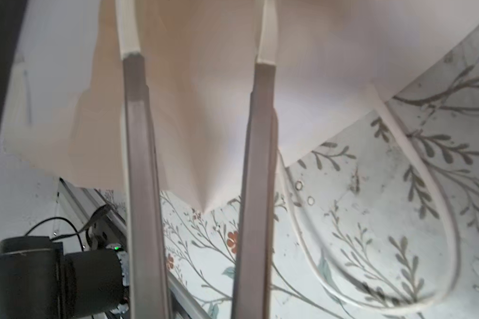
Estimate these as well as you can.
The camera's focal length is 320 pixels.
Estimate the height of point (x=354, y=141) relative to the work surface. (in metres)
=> About 0.000m
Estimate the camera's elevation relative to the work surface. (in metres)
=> About 0.173m
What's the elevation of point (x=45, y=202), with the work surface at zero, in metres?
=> About 0.017m
